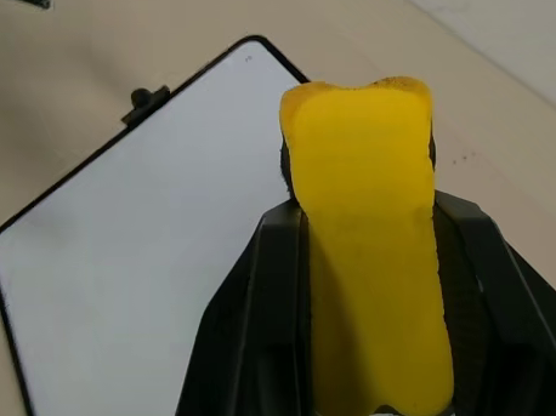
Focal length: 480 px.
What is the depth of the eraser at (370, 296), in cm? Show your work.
Real size ~ 5.9 cm
Opposite edges: (354, 88), (380, 409)
Apparent size = sqrt((380 - 354)**2 + (409 - 88)**2) = 322 px
Depth = focal length * real size / apparent size = 480 * 5.9 / 322 = 8.8 cm
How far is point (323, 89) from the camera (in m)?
0.098
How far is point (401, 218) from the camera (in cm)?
8.7
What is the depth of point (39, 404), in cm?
21.7
